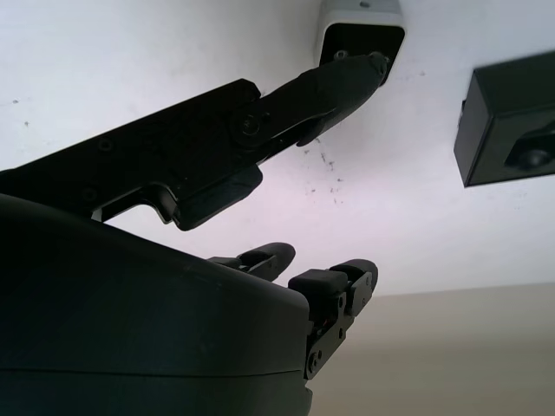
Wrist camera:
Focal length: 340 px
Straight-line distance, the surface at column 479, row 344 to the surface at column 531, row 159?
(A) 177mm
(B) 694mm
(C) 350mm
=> (B)
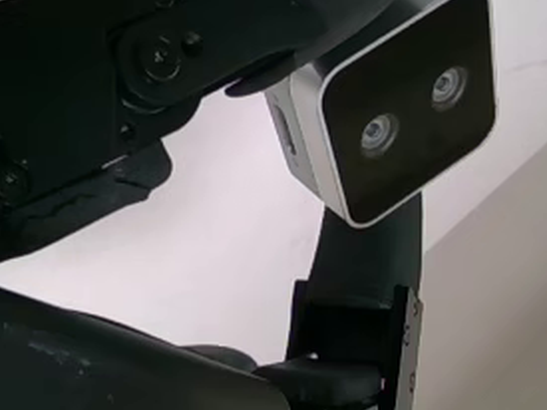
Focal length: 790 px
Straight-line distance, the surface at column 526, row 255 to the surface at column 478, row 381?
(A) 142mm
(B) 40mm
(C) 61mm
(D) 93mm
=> (A)
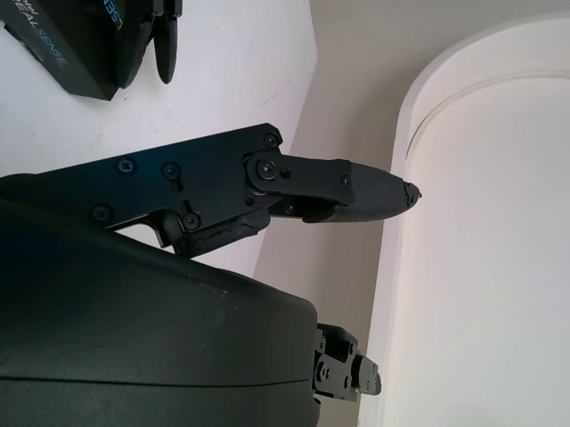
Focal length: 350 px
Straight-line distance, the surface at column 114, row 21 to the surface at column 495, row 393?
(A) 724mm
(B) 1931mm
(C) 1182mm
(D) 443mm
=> (A)
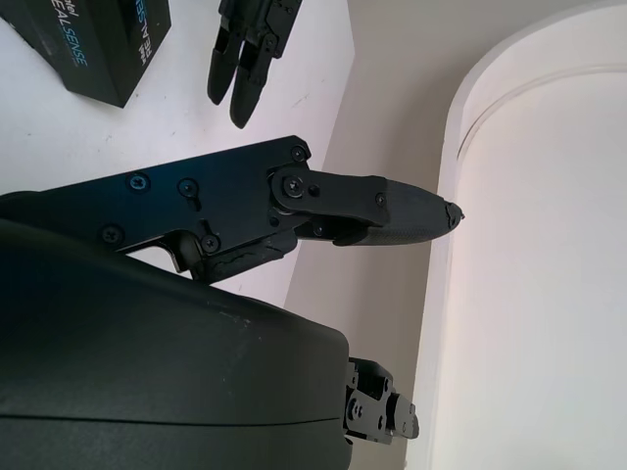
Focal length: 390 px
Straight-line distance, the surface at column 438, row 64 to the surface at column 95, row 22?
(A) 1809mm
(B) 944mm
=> (B)
